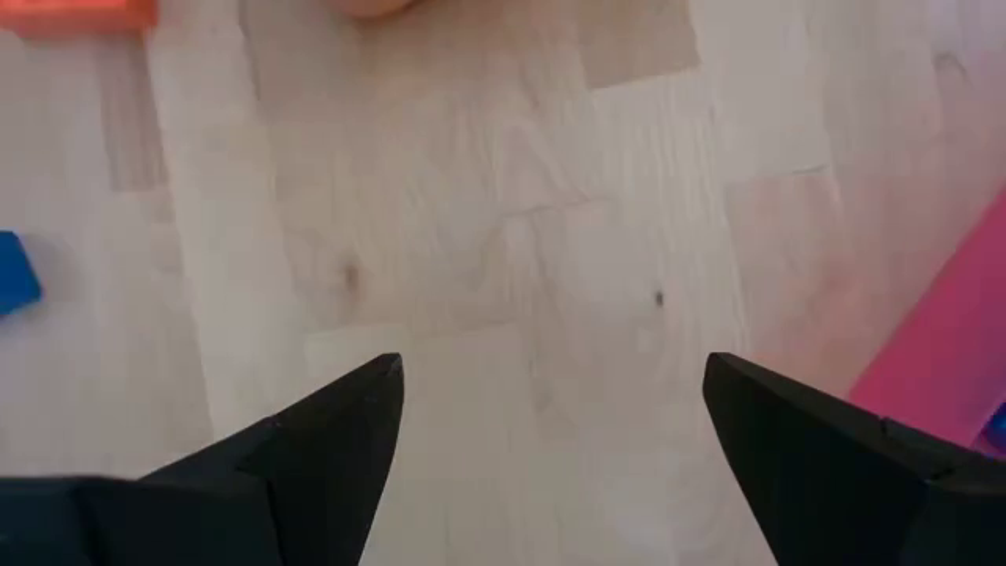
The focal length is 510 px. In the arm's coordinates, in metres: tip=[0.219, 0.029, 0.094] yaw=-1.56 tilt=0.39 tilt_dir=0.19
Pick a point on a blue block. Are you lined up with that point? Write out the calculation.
Blue block: at (19, 282)
Going straight down, the gripper lands at: (548, 335)
Offset right in the image ≈ -0.226 m
Offset up in the image ≈ 0.022 m
Image right, in the arm's axes = (cos(yaw), sin(yaw)) = (cos(-1.56), sin(-1.56)) = (0.011, -1.000)
Image up, in the arm's axes = (-sin(yaw), cos(yaw)) = (1.000, 0.011)
Move = offset right * image right + offset up * image up = -0.226 * (0.011, -1.000) + 0.022 * (1.000, 0.011) = (0.020, 0.226) m
New position = tip + move = (0.219, 0.029) + (0.020, 0.226) = (0.239, 0.255) m
Distance to move = sqrt(0.020^2 + 0.226^2) = 0.227 m
Lined up (within 0.02 m)? 0.227 >= 0.02, so no
